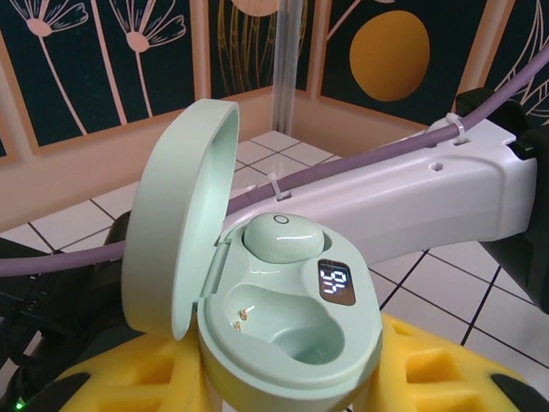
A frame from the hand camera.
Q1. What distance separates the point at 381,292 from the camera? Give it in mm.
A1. Roughly 495 mm

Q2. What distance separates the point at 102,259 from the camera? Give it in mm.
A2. Roughly 160 mm

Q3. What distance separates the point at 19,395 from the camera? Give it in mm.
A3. Roughly 227 mm

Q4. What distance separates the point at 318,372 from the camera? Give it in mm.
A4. Roughly 63 mm

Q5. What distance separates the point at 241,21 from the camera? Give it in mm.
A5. Roughly 761 mm

